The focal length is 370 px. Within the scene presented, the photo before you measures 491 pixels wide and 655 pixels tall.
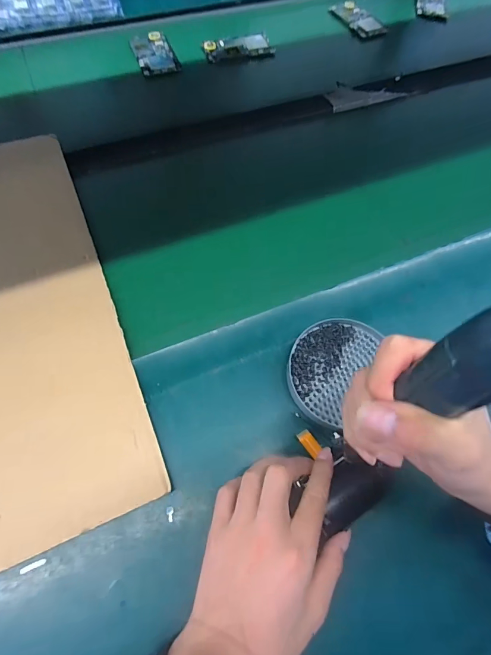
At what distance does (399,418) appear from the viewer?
0.192m

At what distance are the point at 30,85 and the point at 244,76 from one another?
36.4cm

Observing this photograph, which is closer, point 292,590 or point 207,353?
point 292,590

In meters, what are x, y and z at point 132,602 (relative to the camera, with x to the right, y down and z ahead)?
(-0.092, 0.224, 0.299)

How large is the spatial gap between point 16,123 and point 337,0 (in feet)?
2.224

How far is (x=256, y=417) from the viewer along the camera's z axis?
0.373 meters

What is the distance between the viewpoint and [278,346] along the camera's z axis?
0.398 m

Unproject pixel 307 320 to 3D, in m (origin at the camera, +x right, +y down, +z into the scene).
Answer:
(0.069, -0.008, 0.409)

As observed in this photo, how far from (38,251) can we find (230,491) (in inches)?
14.11

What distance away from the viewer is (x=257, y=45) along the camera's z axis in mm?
667

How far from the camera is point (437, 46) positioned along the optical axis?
92.0 centimetres

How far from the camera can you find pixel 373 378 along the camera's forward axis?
0.214 meters

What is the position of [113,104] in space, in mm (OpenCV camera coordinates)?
(-224, -379, 625)

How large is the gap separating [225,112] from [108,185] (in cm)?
31.6

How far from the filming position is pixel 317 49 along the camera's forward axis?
698 mm

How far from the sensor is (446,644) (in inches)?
11.72

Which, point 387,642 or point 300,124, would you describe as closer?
point 387,642

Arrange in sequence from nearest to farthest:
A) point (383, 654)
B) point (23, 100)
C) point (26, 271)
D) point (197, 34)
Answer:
point (383, 654) < point (26, 271) < point (23, 100) < point (197, 34)

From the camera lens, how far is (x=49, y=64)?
0.627 metres

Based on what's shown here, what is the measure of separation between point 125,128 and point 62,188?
233 mm

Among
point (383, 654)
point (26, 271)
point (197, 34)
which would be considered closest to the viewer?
point (383, 654)

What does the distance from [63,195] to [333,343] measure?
1.289 feet
